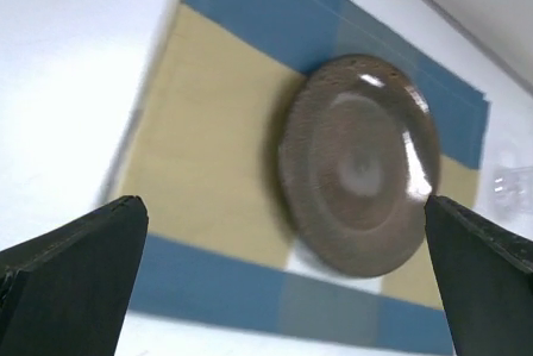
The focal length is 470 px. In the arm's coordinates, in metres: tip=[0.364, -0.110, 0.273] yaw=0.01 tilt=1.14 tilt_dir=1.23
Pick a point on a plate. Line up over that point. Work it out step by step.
Plate: at (359, 148)
Going straight down, the gripper lands at: (95, 211)
Offset right in the picture ≈ 0.271 m
Offset up in the picture ≈ 0.070 m
Picture right, in the arm's axes = (cos(yaw), sin(yaw)) = (cos(0.01), sin(0.01)) = (1.000, 0.010)
Picture up, in the arm's axes = (-sin(yaw), cos(yaw)) = (-0.010, 1.000)
Move = offset right × picture right + offset up × picture up = 0.271 × (1.000, 0.010) + 0.070 × (-0.010, 1.000) = (0.270, 0.073) m
Goal = tip + move = (0.364, -0.110) + (0.270, 0.073) = (0.634, -0.037) m
Distance to move = √(0.270² + 0.073²) = 0.280 m
Lined up before the move (within 0.02 m)? 0.280 ≥ 0.02, so no
